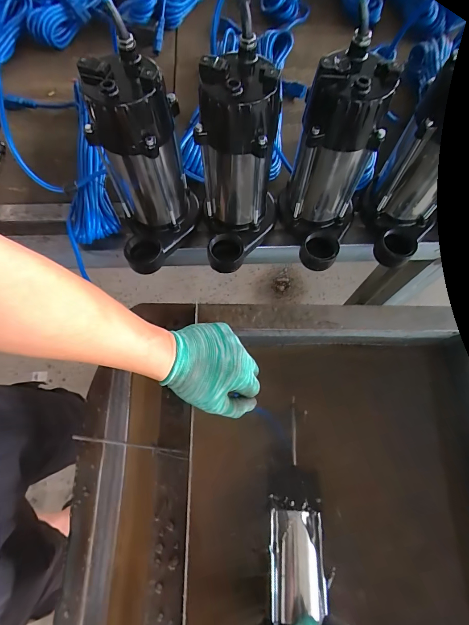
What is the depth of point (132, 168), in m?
0.37
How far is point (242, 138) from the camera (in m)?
0.37
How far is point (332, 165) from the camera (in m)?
0.38
